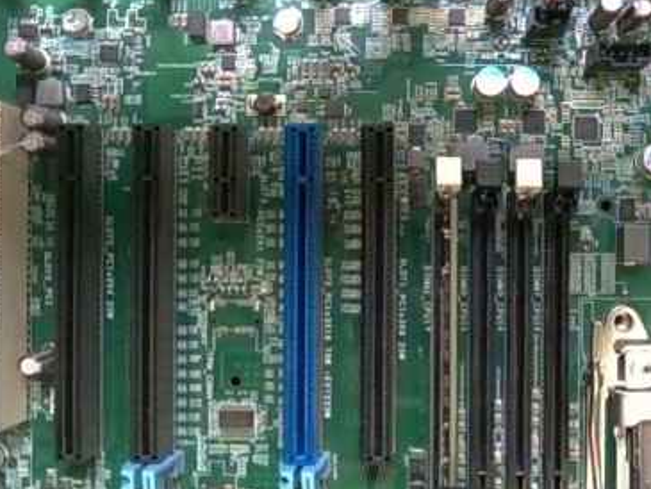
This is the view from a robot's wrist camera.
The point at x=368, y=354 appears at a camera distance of 7.6 in.
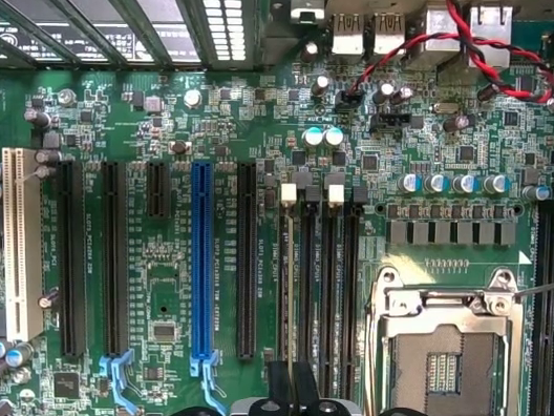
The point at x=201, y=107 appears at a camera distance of 7.7 in.
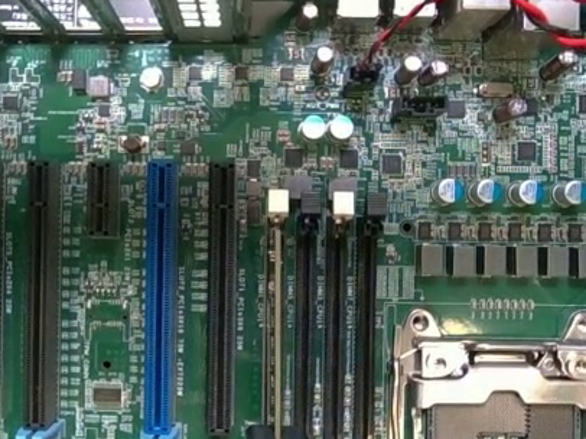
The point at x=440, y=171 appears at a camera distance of 8.0 in.
